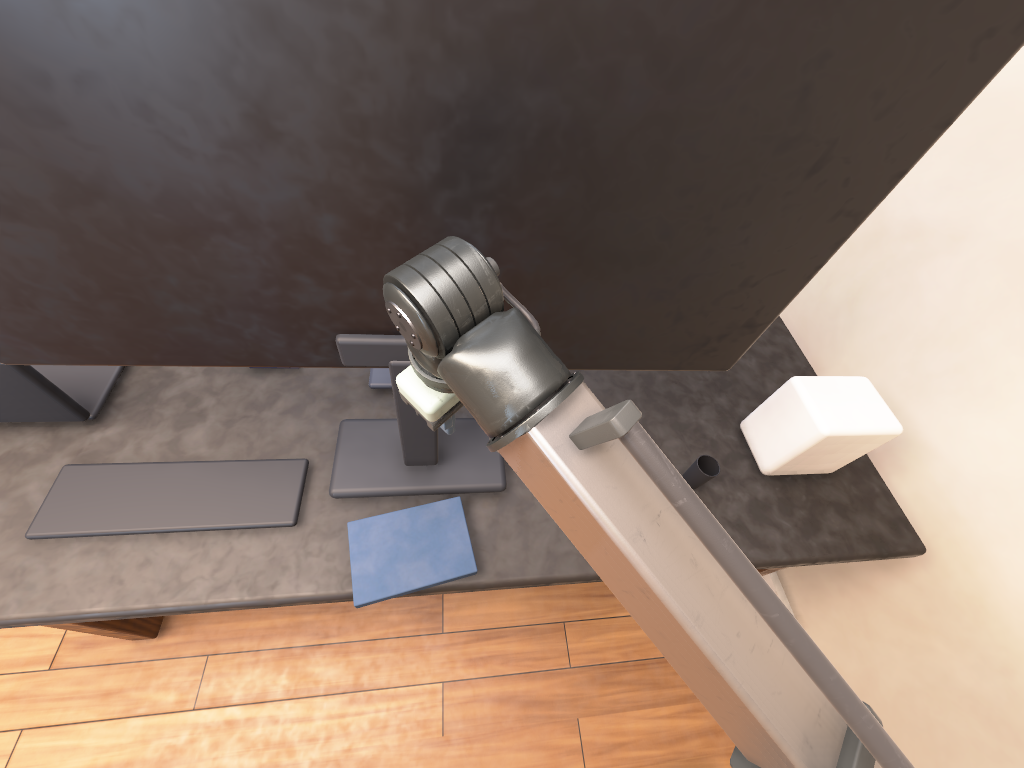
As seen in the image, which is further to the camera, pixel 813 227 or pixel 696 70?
pixel 813 227

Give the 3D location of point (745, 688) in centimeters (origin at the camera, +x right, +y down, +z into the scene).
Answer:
(14.5, 18.9, 26.3)

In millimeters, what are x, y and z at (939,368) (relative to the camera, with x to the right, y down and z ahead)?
(1052, -38, 1041)

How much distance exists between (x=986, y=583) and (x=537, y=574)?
3.370 feet

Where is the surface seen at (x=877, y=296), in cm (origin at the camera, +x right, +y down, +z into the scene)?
(102.8, -24.6, 119.0)

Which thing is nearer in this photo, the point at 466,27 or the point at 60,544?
the point at 466,27

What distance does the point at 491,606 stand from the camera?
1.443 metres

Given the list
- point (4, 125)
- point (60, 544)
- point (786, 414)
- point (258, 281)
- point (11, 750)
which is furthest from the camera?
point (11, 750)

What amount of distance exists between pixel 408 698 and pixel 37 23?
1541 mm

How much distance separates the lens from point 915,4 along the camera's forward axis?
0.331 m

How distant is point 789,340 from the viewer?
1.329 meters

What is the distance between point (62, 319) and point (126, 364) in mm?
90

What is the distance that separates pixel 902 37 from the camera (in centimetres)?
34.8

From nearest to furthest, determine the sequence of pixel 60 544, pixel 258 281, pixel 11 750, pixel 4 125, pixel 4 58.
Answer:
1. pixel 4 58
2. pixel 4 125
3. pixel 258 281
4. pixel 60 544
5. pixel 11 750

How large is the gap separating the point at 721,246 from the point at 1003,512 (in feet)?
3.349

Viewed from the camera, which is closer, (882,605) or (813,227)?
(813,227)

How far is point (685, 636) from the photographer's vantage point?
0.267 metres

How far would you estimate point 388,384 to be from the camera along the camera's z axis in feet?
3.306

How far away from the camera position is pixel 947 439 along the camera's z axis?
1024 millimetres

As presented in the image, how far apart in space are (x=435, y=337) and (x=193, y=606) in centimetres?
77.9

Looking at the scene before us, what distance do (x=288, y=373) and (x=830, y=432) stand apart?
46.89 inches

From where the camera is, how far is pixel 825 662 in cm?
23.6

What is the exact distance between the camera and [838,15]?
0.332 metres
